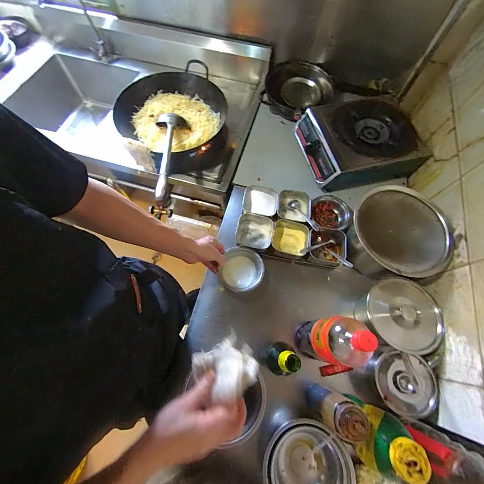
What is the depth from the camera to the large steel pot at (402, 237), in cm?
64.3
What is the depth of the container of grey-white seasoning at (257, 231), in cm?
70.5
